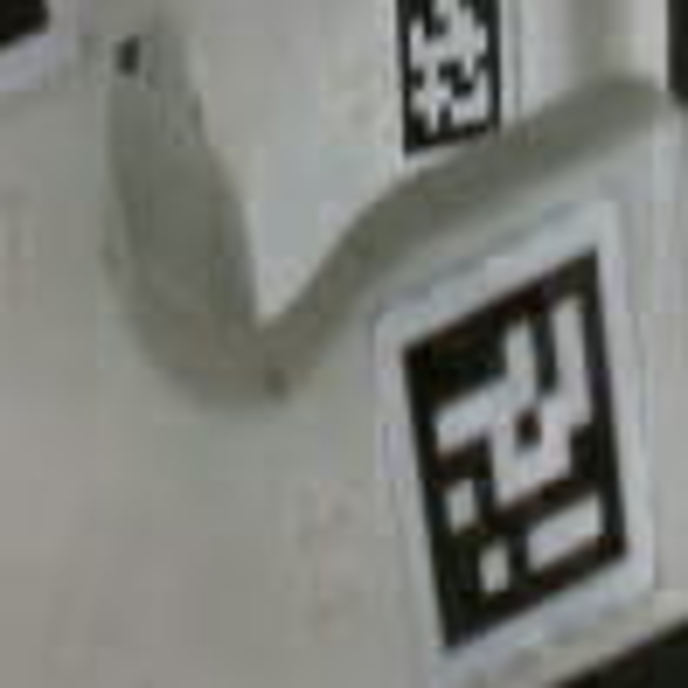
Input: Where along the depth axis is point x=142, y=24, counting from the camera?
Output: about 0.198 m
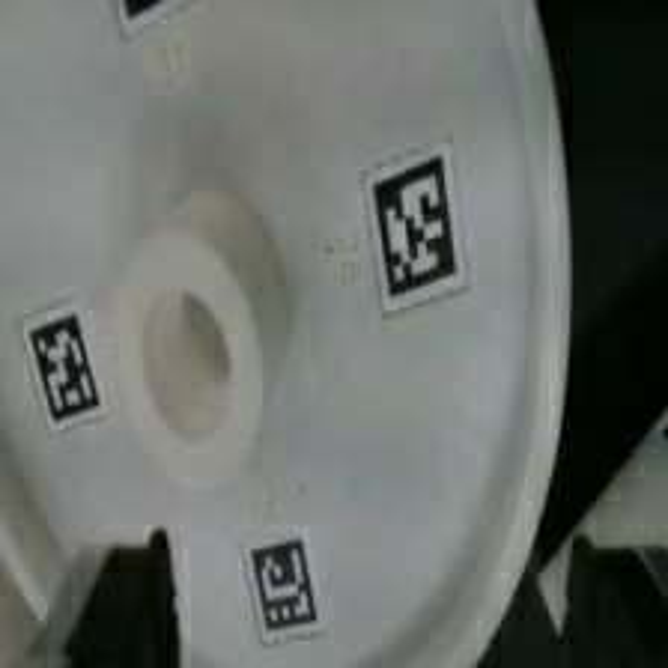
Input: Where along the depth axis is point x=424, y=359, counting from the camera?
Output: about 0.144 m
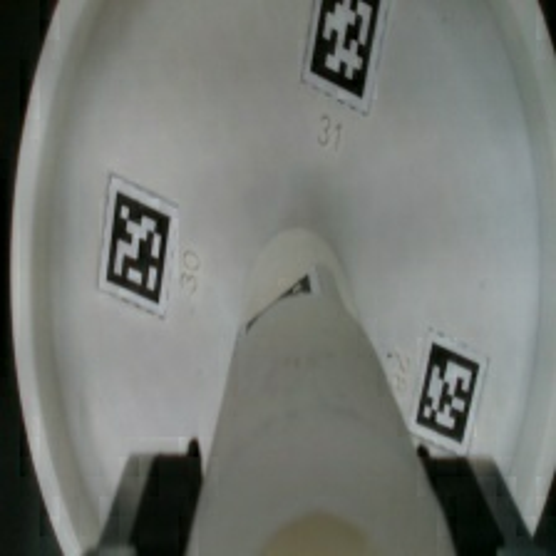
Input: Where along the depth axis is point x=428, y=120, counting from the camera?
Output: about 0.147 m
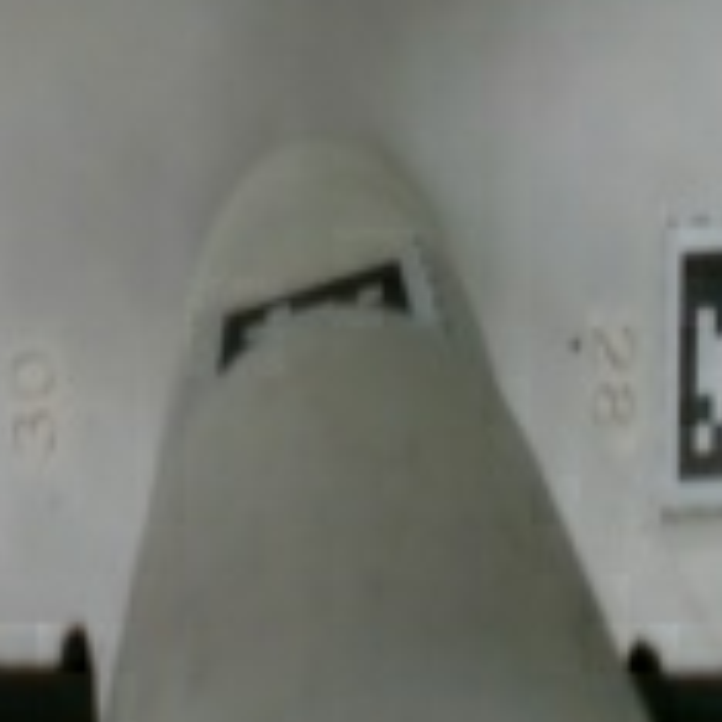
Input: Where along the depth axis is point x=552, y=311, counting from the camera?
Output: about 0.154 m
